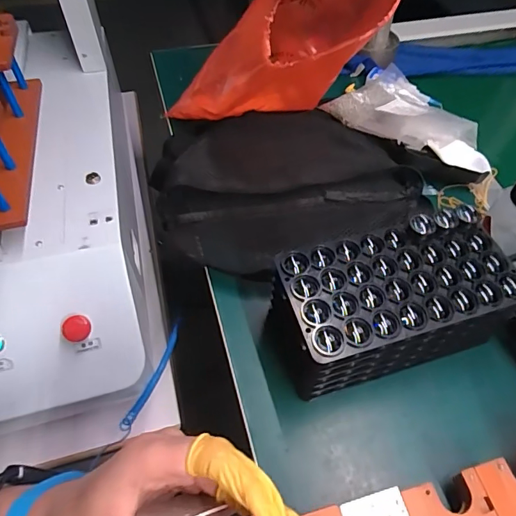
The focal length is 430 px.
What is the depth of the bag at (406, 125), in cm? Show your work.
Endpoints: (321, 105), (491, 170)
True span ~ 25.1 cm
Span in the image = sqrt((491 - 321)**2 + (170 - 105)**2) = 182 px
Distance from the camera = focal length * true span / span in the image = 430 * 25.1 / 182 = 59.3 cm
